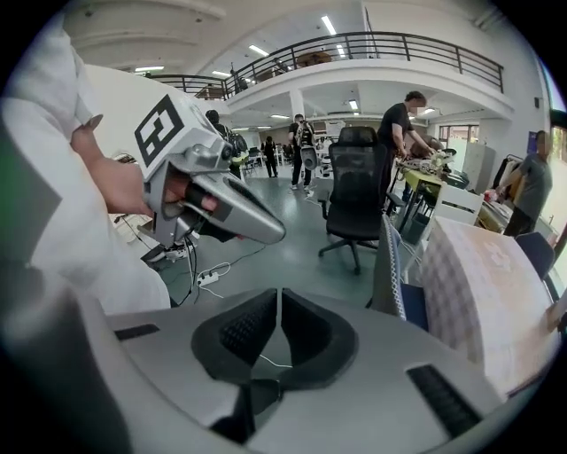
How far is point [322, 293] away from point [299, 203]? In m, please. No need to be exact. Tell me briefly.
Close to 1.7 m.

Quick check: how far is point [248, 228] from point [163, 248]? In m, please. No need to be exact. Answer in a sentence.
I'd say 2.2 m.

depth from camera for point [299, 203]
In m, please. No need to be exact. Tell me briefly.
2.4 m, roughly.

When you look at this picture and think about how far things are from the camera, which would you say is nearer, point [296, 193] or point [181, 232]? Tell me briefly.
Closer: point [181, 232]

how far between point [306, 185] and point [181, 232]
In m, please. No need to be exact. Answer in a sentence.
I'd say 3.3 m.

Does point [163, 248] or point [306, 185] sit farther from the camera? Answer in a sentence.
Point [306, 185], it's more distant.

What depth would a depth sensor at the camera report for point [322, 293]? In m, please. No need to be exact. Answer in a sentence.
It's 1.0 m away.

Tell me if point [248, 228] is nearer to the camera than 0.2 m.
Yes

